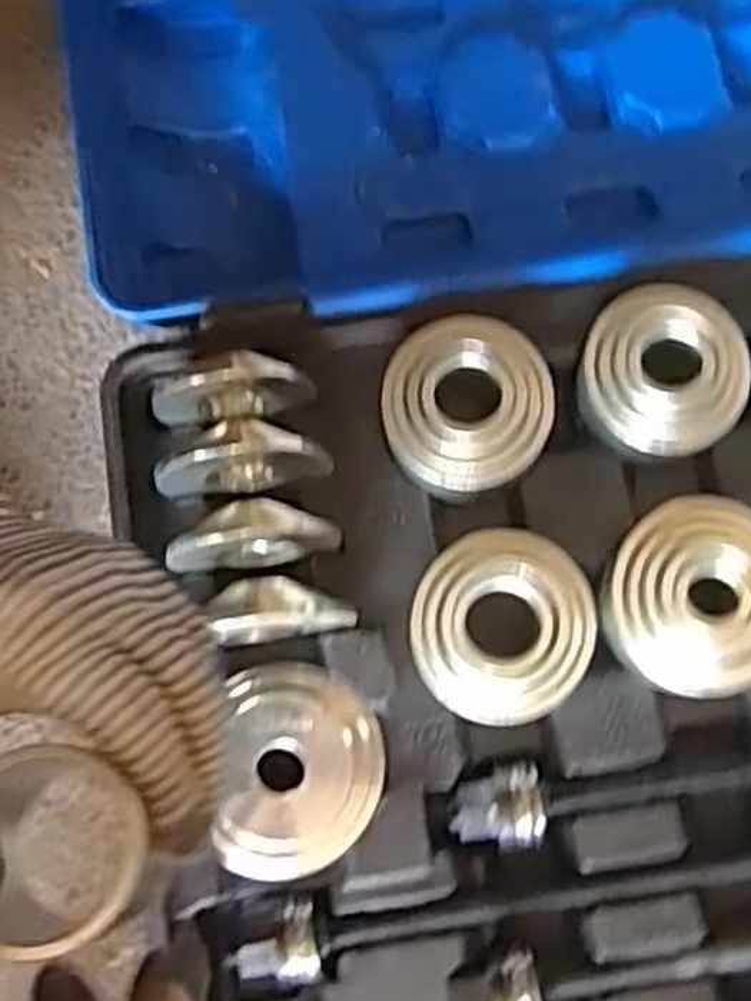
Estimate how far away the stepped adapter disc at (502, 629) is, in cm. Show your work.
Endpoints: (502, 528), (502, 729)
Physical span: about 8.6 cm
Span in pixels = 729 - 528 = 201 px
Focal length: about 1020 px
Distance from the camera = focal length * physical span / span in pixels = 1020 * 8.6 / 201 = 43.6 cm
